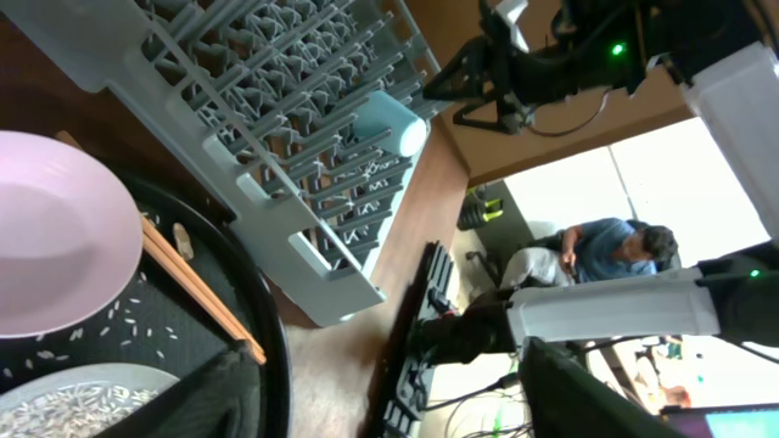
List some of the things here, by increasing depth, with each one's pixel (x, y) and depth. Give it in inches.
- speckled white plate: [107, 391]; 10.5 in
- pink plate: [71, 232]; 10.8 in
- wooden chopsticks: [155, 243]; 12.1 in
- black round tray: [155, 323]; 12.1 in
- gray dish rack: [258, 99]; 17.4 in
- light blue cup: [408, 135]; 20.7 in

